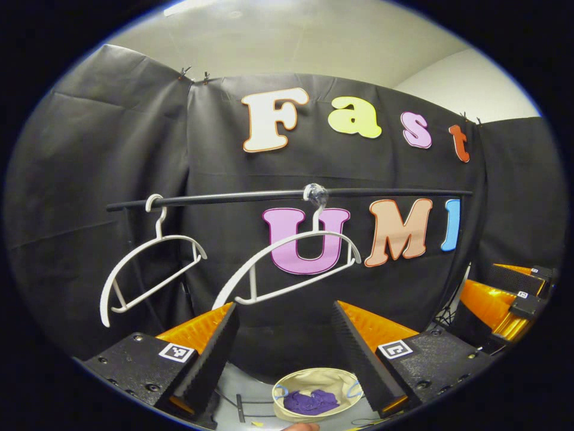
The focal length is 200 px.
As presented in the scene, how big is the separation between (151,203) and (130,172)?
0.257m

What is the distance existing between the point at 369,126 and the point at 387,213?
0.384 meters

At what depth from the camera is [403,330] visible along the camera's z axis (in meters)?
0.080

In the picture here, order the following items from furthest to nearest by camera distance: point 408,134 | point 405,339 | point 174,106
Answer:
1. point 408,134
2. point 174,106
3. point 405,339

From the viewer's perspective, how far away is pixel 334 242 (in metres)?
0.660

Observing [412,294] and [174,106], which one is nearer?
[174,106]

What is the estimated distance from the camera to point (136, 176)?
402mm

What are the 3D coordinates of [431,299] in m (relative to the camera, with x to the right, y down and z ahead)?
(0.688, 0.440, 0.624)

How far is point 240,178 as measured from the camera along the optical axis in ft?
2.123

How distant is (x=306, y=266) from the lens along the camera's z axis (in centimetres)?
66.5

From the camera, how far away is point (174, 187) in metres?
0.559

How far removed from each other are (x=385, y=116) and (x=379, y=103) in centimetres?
7.7

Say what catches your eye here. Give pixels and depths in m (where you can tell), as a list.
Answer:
- round cream laundry hamper [314, 378]
- black rail [236, 197]: 0.291 m

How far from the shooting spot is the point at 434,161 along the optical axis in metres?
0.633

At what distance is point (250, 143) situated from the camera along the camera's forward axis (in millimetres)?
641

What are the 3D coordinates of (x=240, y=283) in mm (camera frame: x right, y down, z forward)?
(-174, 286, 654)

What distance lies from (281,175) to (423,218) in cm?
58.2

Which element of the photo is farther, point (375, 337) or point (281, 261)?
point (281, 261)
